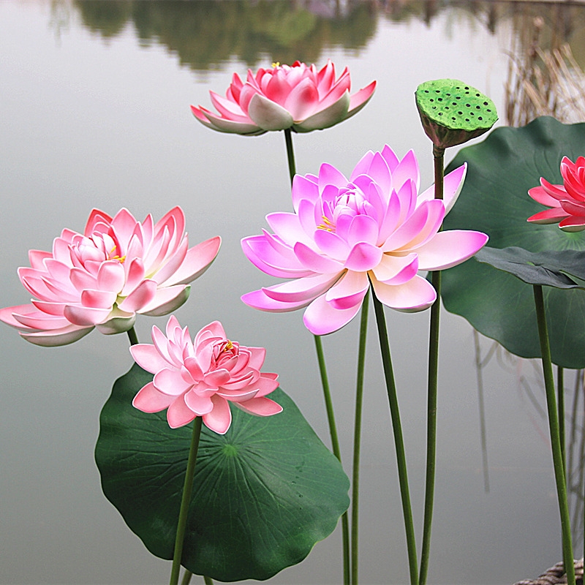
### Need the closer of the deep pink lotus flower seen at (358, 242) and the large round lotus leaf seen at (229, 485) to the camera. Tell me briefly.
That would be the deep pink lotus flower.

### Need depth of the lotus seed pod from the camera. Roughly is fine. Tell me briefly.
96 centimeters.

### Would you mind estimating how wide the large round lotus leaf seen at (229, 485) is? Roughly is fine. Tell me briefly.
Close to 27 centimeters.

### How much distance lies between the lotus seed pod seen at (453, 112) and the large round lotus leaf seen at (229, 485), point to point? Roughly is fine. Tell me briefly.
The distance is about 46 centimeters.

